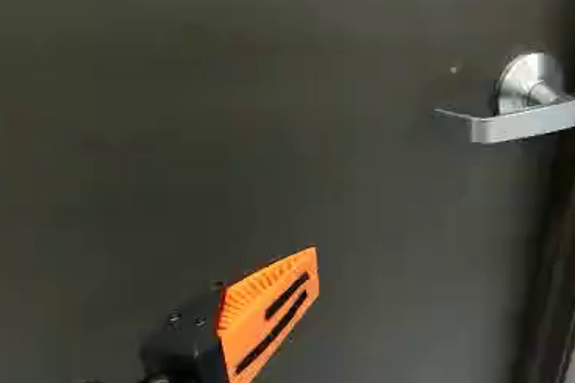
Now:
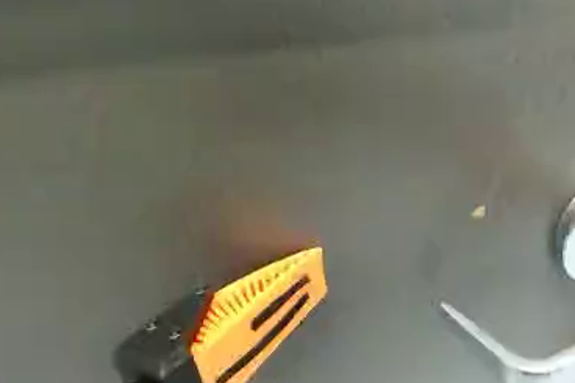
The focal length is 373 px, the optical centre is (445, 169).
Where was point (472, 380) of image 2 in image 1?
[446, 195]
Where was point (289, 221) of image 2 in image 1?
[363, 51]
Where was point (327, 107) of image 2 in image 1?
out of view
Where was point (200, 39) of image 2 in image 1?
out of view
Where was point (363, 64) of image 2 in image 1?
out of view
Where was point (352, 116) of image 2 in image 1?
out of view
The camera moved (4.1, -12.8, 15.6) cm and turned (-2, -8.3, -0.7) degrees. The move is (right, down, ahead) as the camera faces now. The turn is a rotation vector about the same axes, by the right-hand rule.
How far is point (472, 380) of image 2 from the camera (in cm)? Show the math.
Same point in image 1: (446, 195)
Lens distortion: small
Corrected for the turn = (446, 195) rotated by (2, 8.3, 0.7) degrees = (500, 182)
Parallax in y = 182 - 380 = -198 px
Pixels from centre = 182 - 169 = 13 px
Depth = (focal length * move down - pixels from centre * move ahead) / parallax = (373 * (-12.8) - 13 * 15.6) / (-198) = (-4774.4 - 202.8) / (-198) = -4977.2 / (-198) = 25.1 cm
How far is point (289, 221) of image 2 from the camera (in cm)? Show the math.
Same point in image 1: (363, 51)
Lens distortion: small
Corrected for the turn = (363, 51) rotated by (2, 8.3, 0.7) degrees = (419, 38)
Parallax in y = 38 - 221 = -183 px
Pixels from centre = 38 - 169 = -131 px
Depth = (focal length * move down - pixels from centre * move ahead) / parallax = (373 * (-12.8) - (-131) * 15.6) / (-183) = (-4774.4 - (-2043.6)) / (-183) = -2730.8 / (-183) = 14.9 cm
